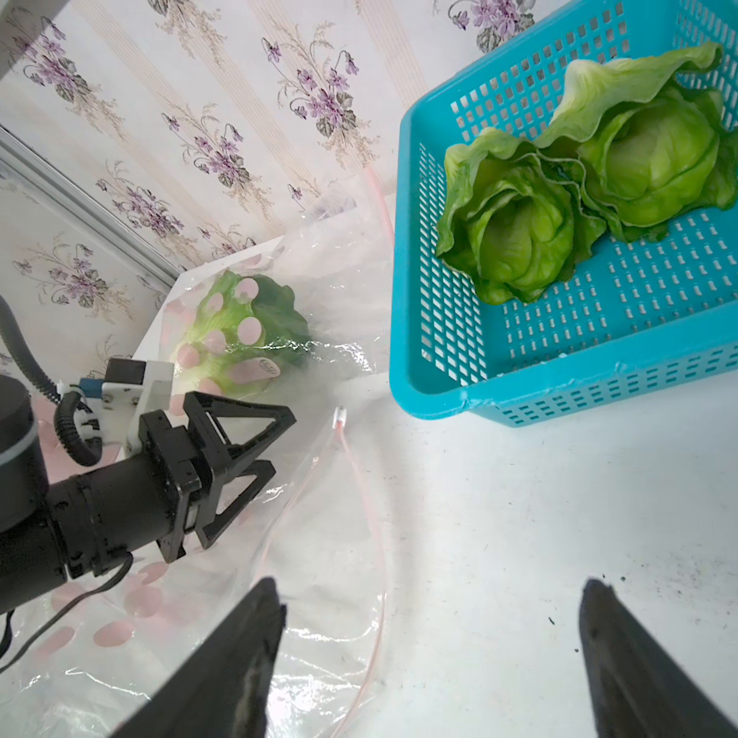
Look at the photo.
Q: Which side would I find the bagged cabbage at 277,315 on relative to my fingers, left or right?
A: left
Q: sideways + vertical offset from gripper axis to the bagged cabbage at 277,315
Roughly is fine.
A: 16 cm left / 6 cm down
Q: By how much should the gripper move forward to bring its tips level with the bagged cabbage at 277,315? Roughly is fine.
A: about 34 cm
